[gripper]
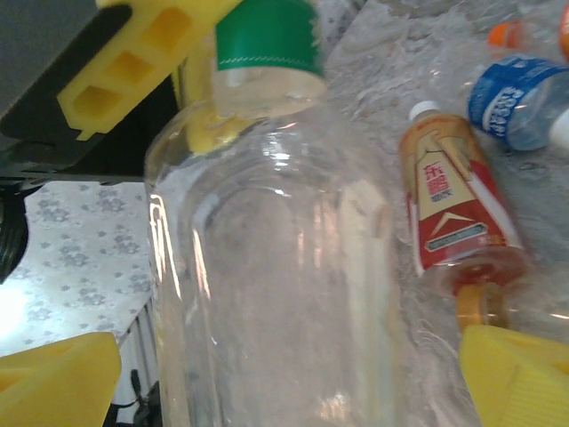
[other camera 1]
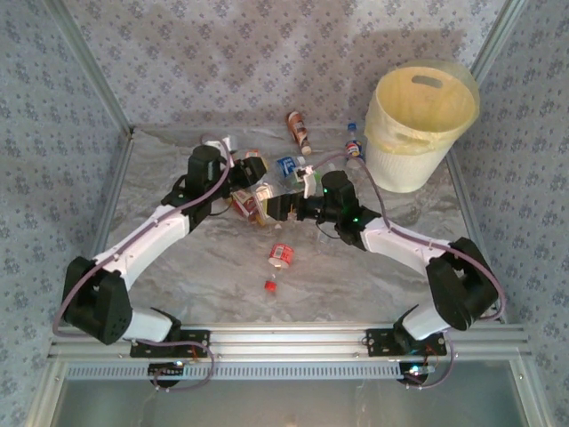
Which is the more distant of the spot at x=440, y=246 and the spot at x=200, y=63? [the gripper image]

the spot at x=440, y=246

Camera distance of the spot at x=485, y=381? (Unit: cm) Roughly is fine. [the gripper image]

about 8 centimetres

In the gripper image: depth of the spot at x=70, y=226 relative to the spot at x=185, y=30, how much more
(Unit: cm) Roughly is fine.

about 51 centimetres

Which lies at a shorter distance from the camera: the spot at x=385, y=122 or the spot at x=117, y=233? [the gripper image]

the spot at x=385, y=122

